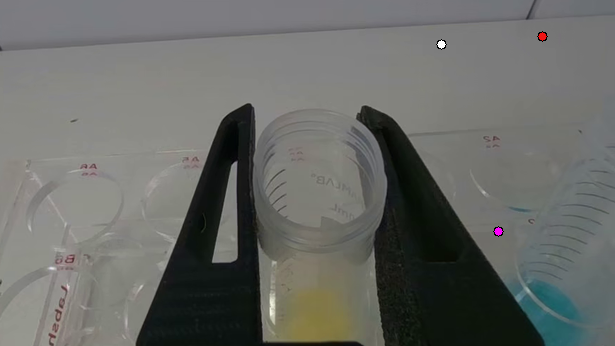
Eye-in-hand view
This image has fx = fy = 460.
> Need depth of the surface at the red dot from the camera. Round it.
34 centimetres
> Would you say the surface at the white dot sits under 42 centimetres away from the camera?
Yes
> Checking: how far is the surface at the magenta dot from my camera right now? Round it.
24 centimetres
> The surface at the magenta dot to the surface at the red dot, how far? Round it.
19 centimetres
